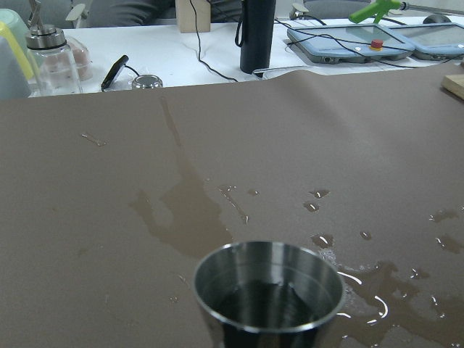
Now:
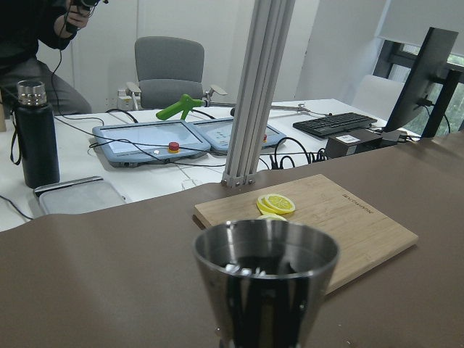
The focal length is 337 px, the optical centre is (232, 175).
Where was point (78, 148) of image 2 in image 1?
[275, 46]
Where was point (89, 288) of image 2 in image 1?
[361, 127]
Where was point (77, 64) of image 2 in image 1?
out of view
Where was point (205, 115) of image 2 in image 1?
[396, 23]
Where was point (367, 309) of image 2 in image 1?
out of view
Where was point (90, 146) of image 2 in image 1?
[288, 44]
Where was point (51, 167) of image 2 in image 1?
[266, 52]
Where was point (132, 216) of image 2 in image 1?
[376, 82]
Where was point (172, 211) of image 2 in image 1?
[416, 82]
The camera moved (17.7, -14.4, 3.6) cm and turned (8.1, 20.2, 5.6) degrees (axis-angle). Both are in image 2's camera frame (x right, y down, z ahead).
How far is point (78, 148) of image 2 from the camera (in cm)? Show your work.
Same point in image 1: (275, 46)
Lens distortion: small
Without the rotation = (275, 46) rotated by (-8.1, -20.2, -5.6) degrees = (145, 99)
Parallax in x = 145 − 78 = 67 px
Pixels from centre = 145 − 232 = -87 px
Depth = (focal length × move right − pixels from centre × move ahead) ÷ parallax = (337 × 17.7 − (-87) × 3.6) ÷ 67 = (5964.9 − (-313.2)) ÷ 67 = 6278.1 ÷ 67 = 93.7 cm
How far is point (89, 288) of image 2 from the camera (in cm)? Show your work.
Same point in image 1: (361, 127)
Lens distortion: small
Without the rotation = (361, 127) rotated by (-8.1, -20.2, -5.6) degrees = (233, 171)
Parallax in x = 233 − 89 = 144 px
Pixels from centre = 233 − 232 = 1 px
Depth = (focal length × move right − pixels from centre × move ahead) ÷ parallax = (337 × 17.7 − 1 × 3.6) ÷ 144 = (5964.9 − 3.6) ÷ 144 = 5961.3 ÷ 144 = 41.4 cm
